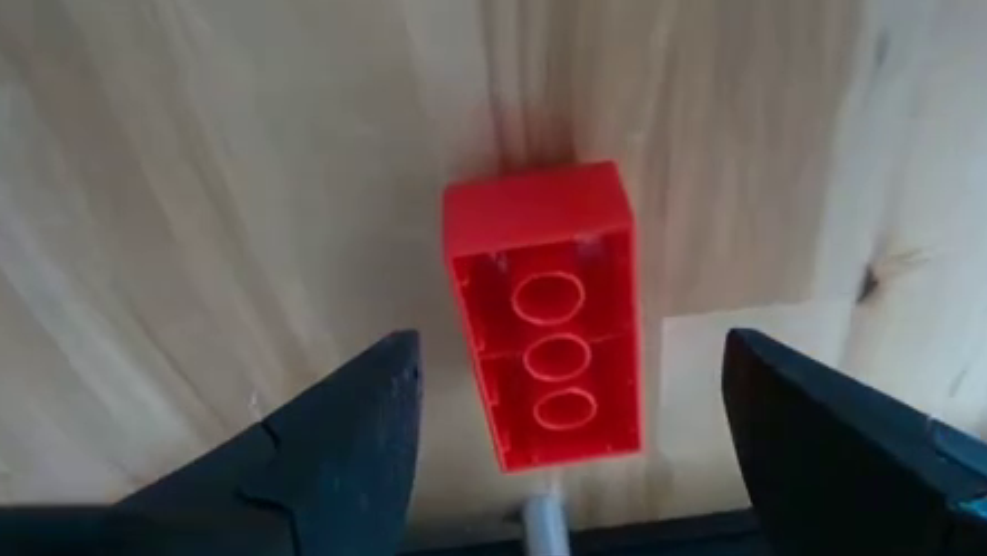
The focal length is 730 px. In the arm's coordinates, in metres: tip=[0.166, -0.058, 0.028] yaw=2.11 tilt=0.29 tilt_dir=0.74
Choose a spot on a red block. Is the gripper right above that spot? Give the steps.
Red block: at (543, 315)
Spot straight below the gripper: (567, 282)
Offset right in the picture ~ -0.004 m
Offset up in the picture ~ -0.007 m
Picture right, in the arm's axes = (cos(yaw), sin(yaw)) = (cos(2.11), sin(2.11)) = (-0.513, 0.858)
Picture up, in the arm's axes = (-sin(yaw), cos(yaw)) = (-0.858, -0.513)
Move = offset right * picture right + offset up * picture up = -0.004 * (-0.513, 0.858) + (-0.007) * (-0.858, -0.513) = (0.008, 0.000) m
New position = tip + move = (0.166, -0.058) + (0.008, 0.000) = (0.174, -0.058) m
Distance to move = sqrt(0.008**2 + 0.000**2) = 0.008 m
Lined up (within 0.02 m)? 0.008 < 0.02, so yes
